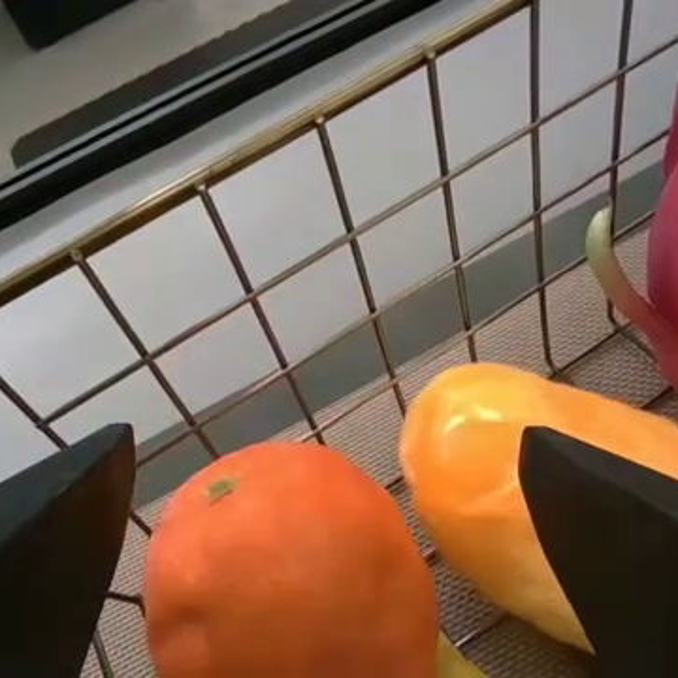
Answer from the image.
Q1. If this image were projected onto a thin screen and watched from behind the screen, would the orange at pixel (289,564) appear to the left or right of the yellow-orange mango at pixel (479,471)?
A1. Right

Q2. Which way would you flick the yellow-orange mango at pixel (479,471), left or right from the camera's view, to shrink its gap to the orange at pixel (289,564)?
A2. Left

